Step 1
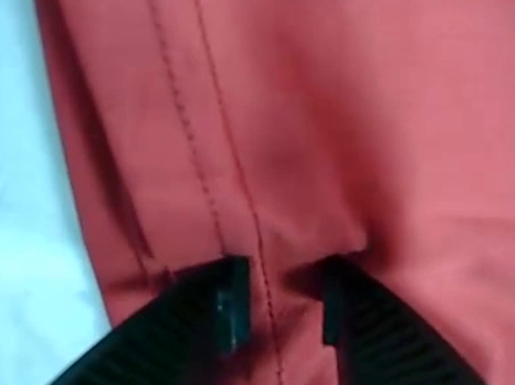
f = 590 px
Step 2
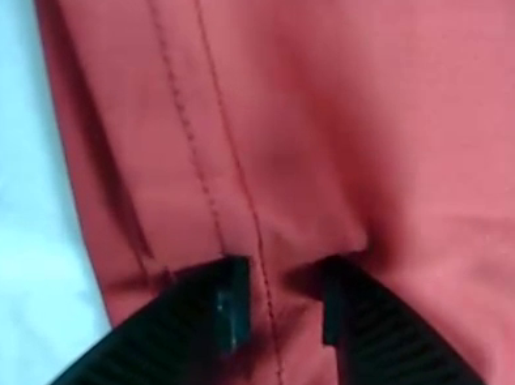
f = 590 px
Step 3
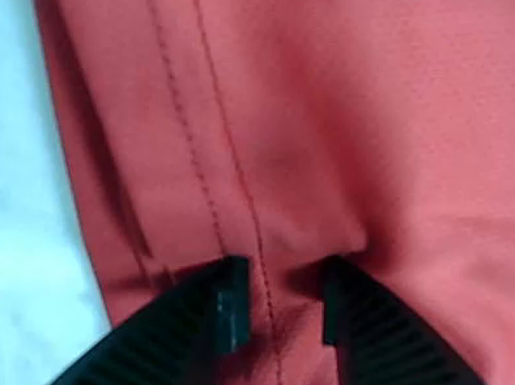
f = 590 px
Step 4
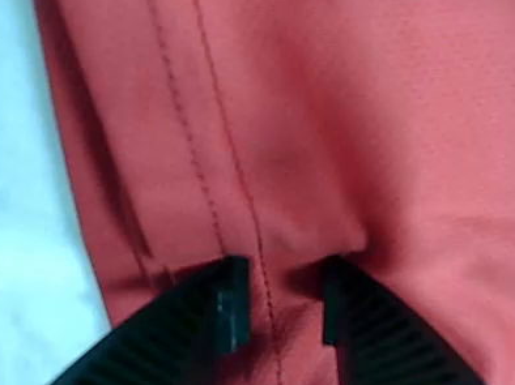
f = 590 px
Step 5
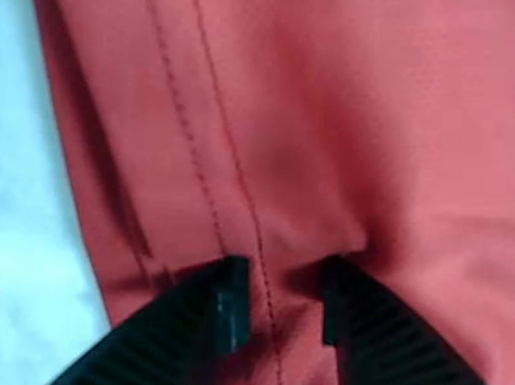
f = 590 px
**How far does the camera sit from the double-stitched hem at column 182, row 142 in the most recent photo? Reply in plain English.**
The depth is 108 mm.

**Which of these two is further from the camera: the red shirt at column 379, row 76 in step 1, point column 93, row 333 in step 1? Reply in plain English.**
I'd go with point column 93, row 333 in step 1.

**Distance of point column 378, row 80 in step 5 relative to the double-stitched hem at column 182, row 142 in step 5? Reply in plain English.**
Just about 37 mm.

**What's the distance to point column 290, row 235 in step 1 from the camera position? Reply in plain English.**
I'd estimate 122 mm.

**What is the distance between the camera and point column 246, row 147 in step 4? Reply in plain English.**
Approximately 109 mm.

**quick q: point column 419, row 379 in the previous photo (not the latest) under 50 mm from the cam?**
no

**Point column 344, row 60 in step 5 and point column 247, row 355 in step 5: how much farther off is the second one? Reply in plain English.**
About 33 mm further away.

